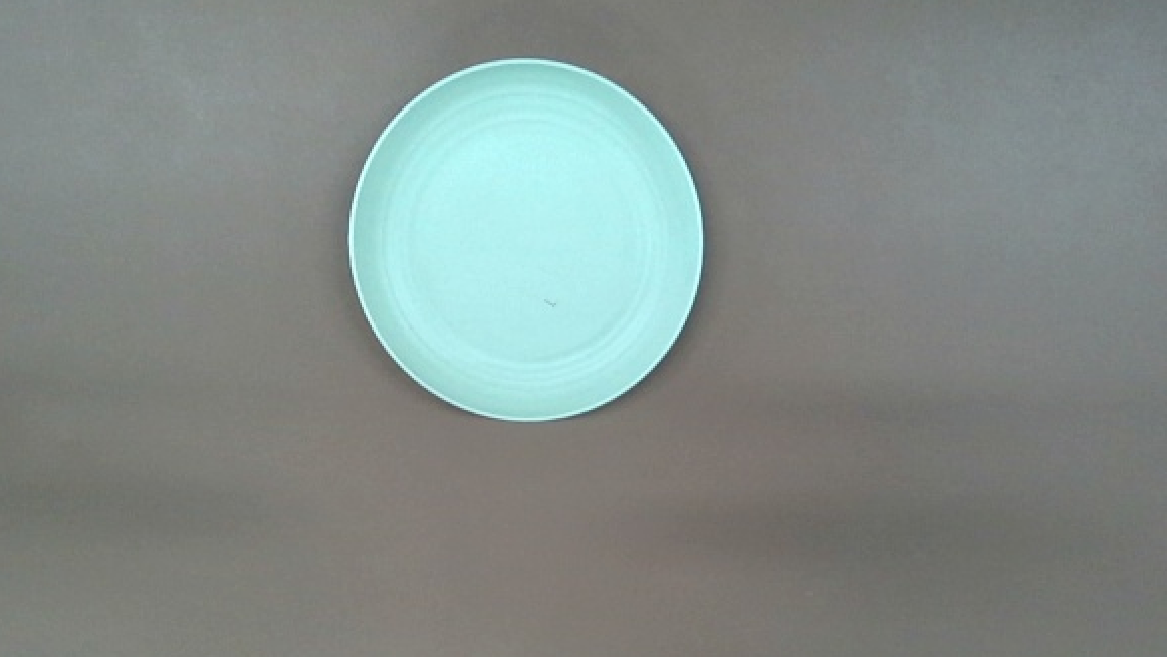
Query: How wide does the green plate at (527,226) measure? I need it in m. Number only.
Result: 0.226
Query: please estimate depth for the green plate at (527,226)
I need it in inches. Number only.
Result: 20.1
